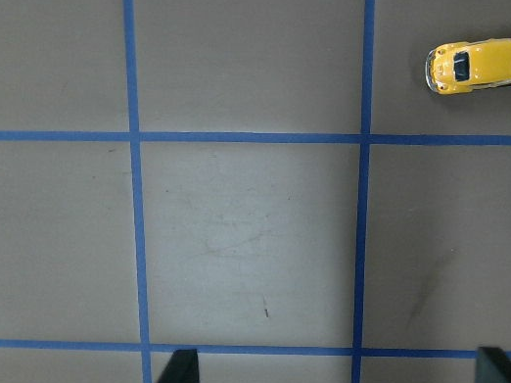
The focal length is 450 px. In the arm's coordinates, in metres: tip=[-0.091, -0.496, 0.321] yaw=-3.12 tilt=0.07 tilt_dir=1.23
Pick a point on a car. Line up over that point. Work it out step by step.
Car: pixel (462, 67)
Going straight down, the gripper lands at: (324, 196)
Offset right in the picture: about 0.122 m
Offset up in the picture: about 0.125 m
Picture right, in the arm's axes = (cos(yaw), sin(yaw)) = (cos(-3.12), sin(-3.12)) = (-1.000, -0.022)
Picture up, in the arm's axes = (-sin(yaw), cos(yaw)) = (0.022, -1.000)
Move = offset right * picture right + offset up * picture up = 0.122 * (-1.000, -0.022) + 0.125 * (0.022, -1.000) = (-0.119, -0.128) m
Target = tip + move = (-0.091, -0.496) + (-0.119, -0.128) = (-0.210, -0.624) m
Length of the move = sqrt((-0.119)^2 + (-0.128)^2) = 0.175 m
Lined up before the move (within 0.02 m)? 0.175 >= 0.02, so no
